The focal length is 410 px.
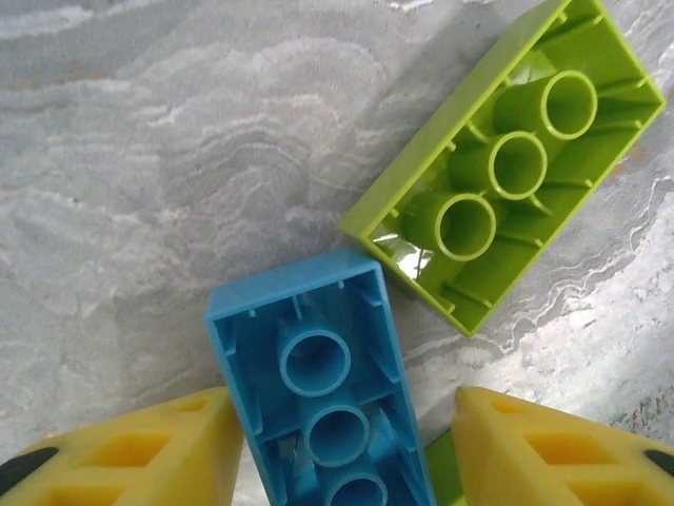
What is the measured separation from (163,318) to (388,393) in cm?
5.1

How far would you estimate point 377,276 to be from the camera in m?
0.073

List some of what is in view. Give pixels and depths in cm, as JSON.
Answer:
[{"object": "upturned blue brick", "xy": [316, 369], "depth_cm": 8.3}, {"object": "table", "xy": [126, 158], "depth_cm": 8.3}, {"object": "lime brick", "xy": [506, 158], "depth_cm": 8.7}]

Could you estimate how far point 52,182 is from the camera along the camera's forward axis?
0.264 feet

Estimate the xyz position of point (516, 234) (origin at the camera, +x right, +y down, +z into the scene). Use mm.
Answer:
(38, -4, 89)

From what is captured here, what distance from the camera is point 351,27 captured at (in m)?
0.089

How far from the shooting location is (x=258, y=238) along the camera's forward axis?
92 millimetres

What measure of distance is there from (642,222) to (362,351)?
90 millimetres

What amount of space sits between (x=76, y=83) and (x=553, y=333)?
12.9 cm

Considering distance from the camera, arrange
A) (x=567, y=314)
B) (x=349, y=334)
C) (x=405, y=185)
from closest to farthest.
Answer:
(x=405, y=185)
(x=349, y=334)
(x=567, y=314)

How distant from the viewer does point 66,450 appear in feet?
0.207

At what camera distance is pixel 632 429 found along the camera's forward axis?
5.10 inches

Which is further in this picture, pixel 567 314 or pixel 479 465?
pixel 567 314

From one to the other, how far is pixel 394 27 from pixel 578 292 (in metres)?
0.086

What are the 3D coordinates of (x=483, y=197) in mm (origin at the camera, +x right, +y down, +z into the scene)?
(30, -12, 86)

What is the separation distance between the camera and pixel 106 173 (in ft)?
0.271

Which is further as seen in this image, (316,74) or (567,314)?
(567,314)

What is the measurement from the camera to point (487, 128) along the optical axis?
0.094 m
